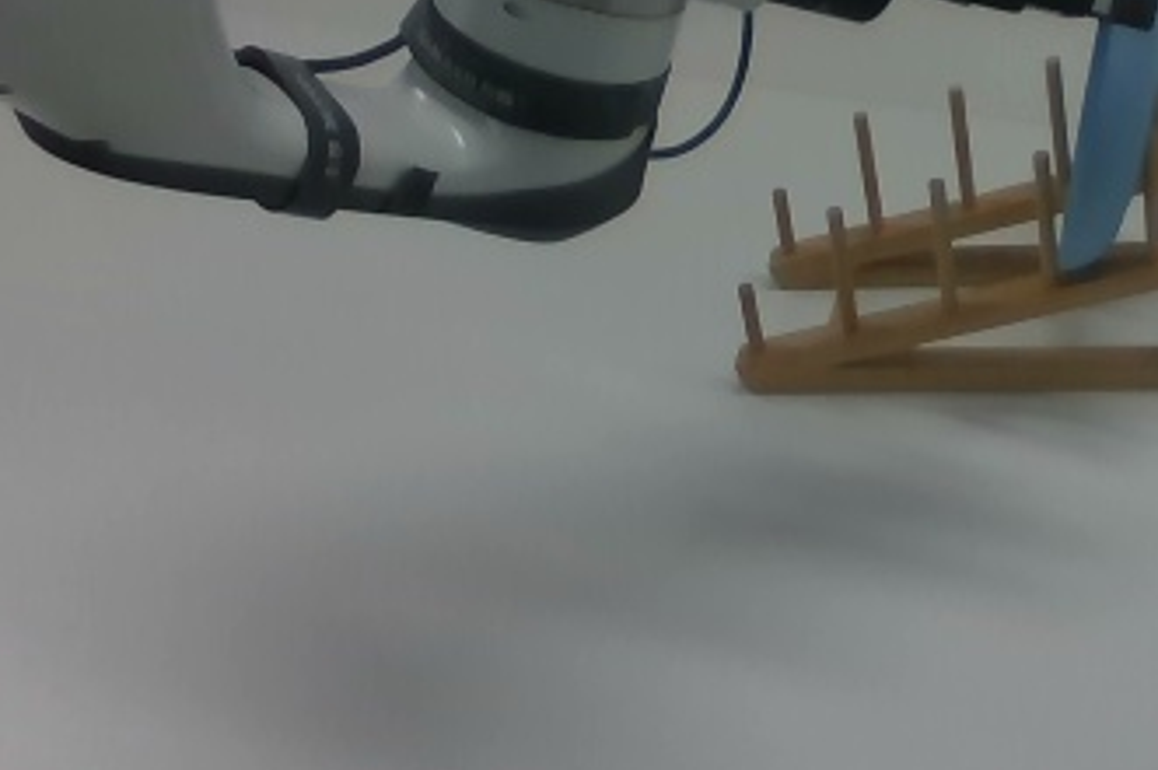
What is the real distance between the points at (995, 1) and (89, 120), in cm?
41.3
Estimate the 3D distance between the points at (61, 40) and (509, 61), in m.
0.196
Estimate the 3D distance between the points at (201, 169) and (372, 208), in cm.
7.9
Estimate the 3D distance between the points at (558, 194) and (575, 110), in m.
0.035
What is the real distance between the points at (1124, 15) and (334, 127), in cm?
36.8
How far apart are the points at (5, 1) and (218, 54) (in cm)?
9.0
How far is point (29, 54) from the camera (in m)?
0.622
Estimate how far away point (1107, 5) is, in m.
0.934
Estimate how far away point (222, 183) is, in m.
0.721
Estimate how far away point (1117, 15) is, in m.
0.944
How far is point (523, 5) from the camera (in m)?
0.781
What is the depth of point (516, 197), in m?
0.808
